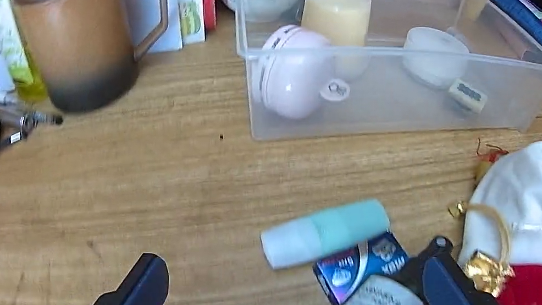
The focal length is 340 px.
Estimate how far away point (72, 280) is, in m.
0.152
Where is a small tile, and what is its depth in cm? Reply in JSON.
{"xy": [466, 95], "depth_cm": 22.5}
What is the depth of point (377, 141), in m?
0.242
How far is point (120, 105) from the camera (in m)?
0.245
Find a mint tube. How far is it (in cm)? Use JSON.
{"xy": [325, 233], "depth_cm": 17.5}
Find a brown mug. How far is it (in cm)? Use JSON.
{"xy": [83, 29], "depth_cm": 18.8}
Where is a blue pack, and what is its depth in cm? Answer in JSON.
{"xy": [360, 266], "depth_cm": 16.9}
